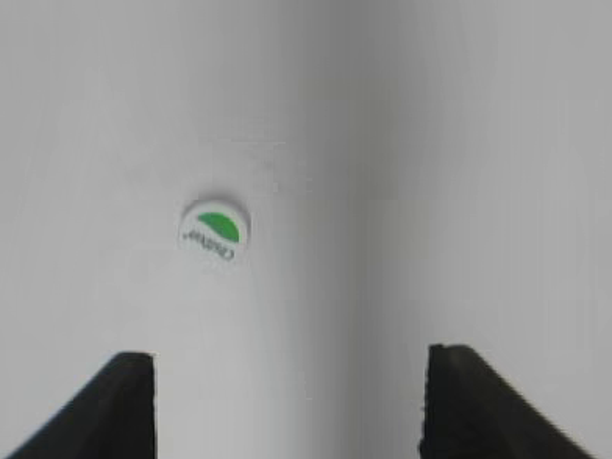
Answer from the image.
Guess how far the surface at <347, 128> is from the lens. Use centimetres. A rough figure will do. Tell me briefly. The depth at the surface at <347, 128> is 33 cm.
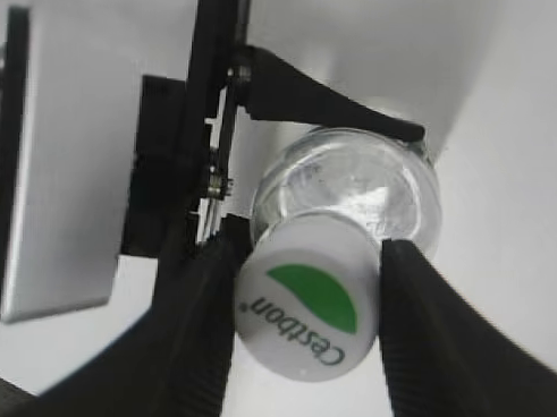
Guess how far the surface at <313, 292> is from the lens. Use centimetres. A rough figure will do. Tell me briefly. The depth at the surface at <313, 292> is 11 cm.
